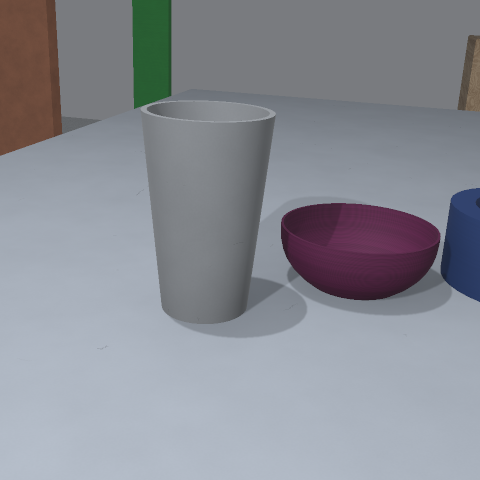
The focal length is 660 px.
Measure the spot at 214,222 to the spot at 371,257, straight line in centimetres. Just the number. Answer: 9
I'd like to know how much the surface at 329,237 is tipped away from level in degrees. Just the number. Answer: 58
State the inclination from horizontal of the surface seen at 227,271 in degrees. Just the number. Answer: 85
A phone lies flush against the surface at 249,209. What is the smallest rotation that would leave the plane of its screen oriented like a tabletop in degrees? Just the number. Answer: 84
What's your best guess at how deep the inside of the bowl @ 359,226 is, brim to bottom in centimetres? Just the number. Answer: 3
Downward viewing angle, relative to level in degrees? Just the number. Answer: 20
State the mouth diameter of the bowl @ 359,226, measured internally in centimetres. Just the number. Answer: 9
